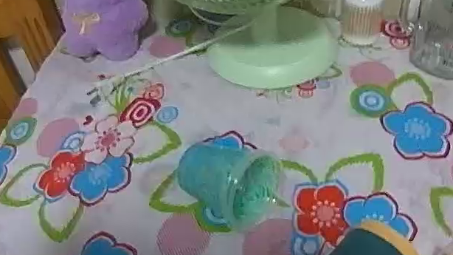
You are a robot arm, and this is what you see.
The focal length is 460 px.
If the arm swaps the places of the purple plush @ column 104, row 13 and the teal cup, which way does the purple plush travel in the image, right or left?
Right
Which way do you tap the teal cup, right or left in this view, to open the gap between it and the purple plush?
Right
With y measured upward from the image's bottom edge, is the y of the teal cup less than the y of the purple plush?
Yes
